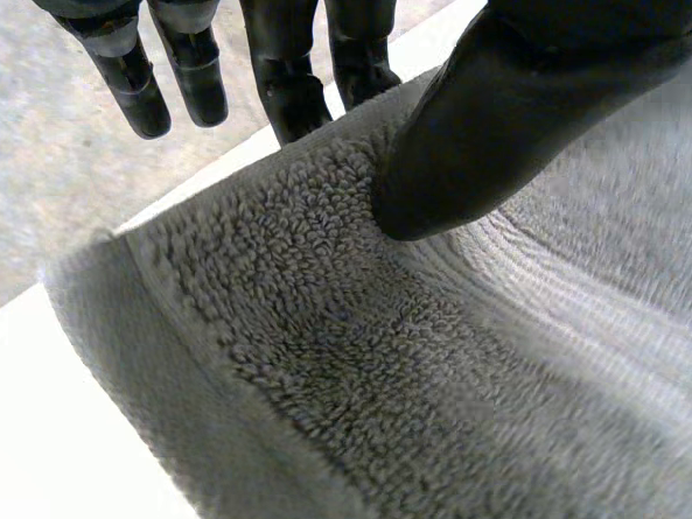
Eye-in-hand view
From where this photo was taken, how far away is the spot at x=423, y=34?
718mm

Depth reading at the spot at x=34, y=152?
494mm

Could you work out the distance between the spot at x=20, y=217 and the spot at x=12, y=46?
177mm

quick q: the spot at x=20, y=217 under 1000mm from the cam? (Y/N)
Y

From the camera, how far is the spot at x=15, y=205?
494mm

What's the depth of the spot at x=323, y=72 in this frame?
690mm

